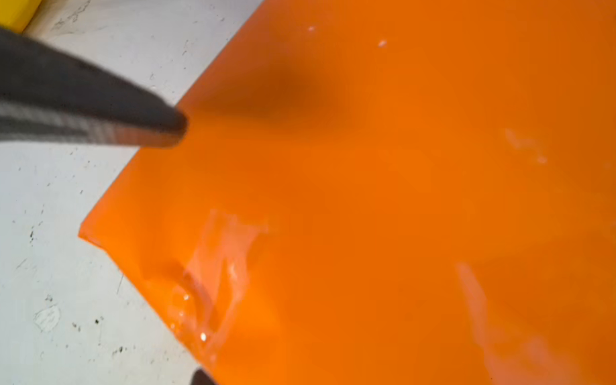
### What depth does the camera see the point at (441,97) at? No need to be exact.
roughly 83mm

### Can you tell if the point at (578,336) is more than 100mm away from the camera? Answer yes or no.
no

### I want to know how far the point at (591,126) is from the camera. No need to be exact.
roughly 73mm

